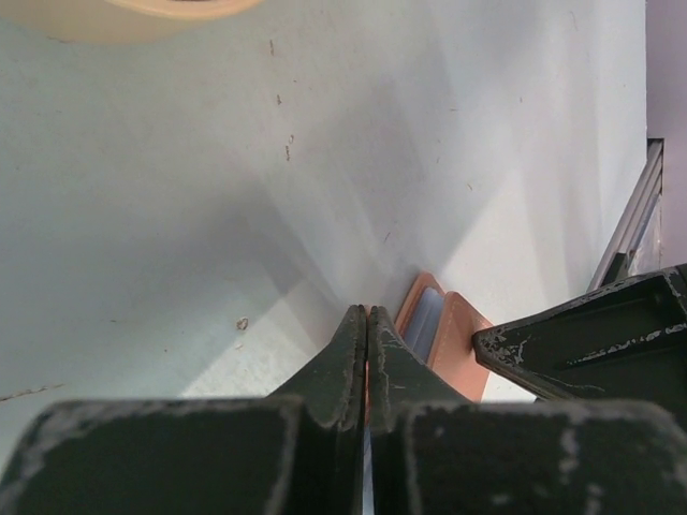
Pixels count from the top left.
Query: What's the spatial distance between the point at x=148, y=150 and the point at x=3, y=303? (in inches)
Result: 1.8 inches.
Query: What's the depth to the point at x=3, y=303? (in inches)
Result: 4.0 inches.
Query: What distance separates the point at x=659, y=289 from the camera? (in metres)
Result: 0.168 metres.
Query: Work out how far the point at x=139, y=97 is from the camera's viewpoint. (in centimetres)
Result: 11.6 centimetres.
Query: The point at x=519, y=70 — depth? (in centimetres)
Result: 26.0 centimetres.
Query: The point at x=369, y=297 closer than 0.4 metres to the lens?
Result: Yes.
